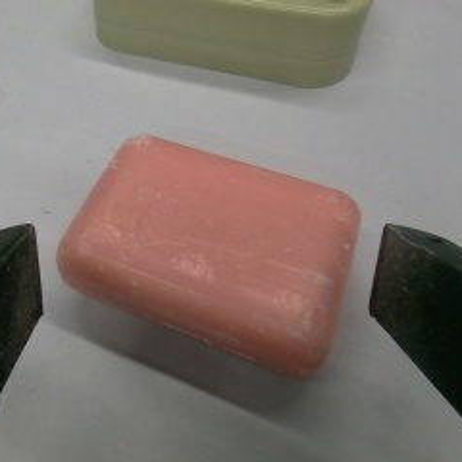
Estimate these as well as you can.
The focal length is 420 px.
### Tell me how wide the pink soap at 210,253 is. (Unit: cm) Round it. Spell it out.
seven centimetres

### what depth is the pink soap at 210,253 at
(Unit: cm) Round it. Spell it out.
eleven centimetres

